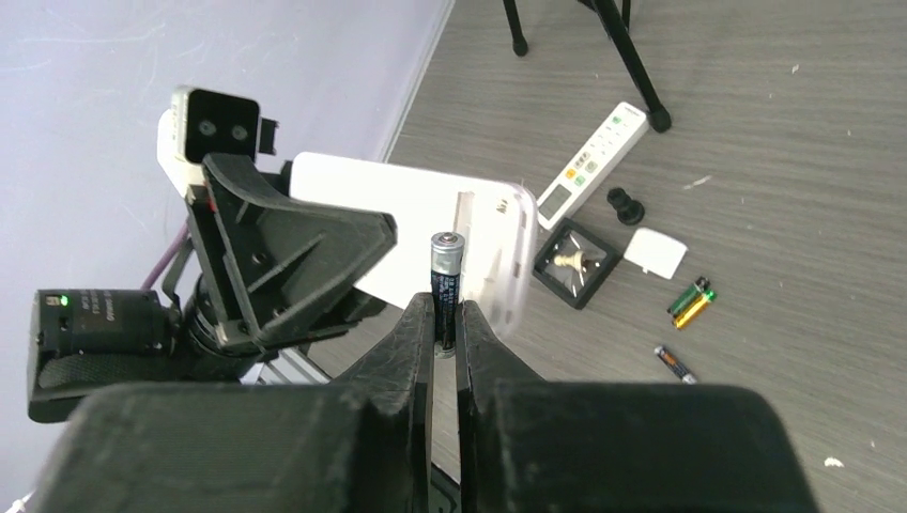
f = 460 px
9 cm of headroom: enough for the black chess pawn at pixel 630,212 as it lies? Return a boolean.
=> True
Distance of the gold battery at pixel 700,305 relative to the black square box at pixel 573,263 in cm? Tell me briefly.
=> approx 12.0 cm
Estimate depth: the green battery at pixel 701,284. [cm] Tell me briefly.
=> Its depth is about 39.7 cm.
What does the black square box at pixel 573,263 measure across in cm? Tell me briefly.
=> roughly 7.2 cm
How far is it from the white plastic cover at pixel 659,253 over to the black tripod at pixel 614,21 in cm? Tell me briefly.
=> Just about 20.7 cm.
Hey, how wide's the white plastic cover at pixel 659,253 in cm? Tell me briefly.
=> 4.7 cm wide.
